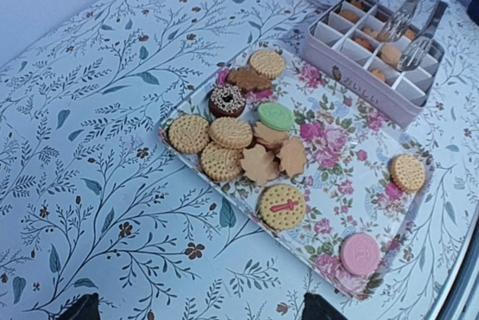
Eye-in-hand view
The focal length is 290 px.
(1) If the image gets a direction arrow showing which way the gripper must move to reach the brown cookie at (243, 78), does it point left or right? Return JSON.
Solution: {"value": "right"}
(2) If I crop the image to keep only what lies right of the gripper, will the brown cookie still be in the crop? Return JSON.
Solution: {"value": "yes"}
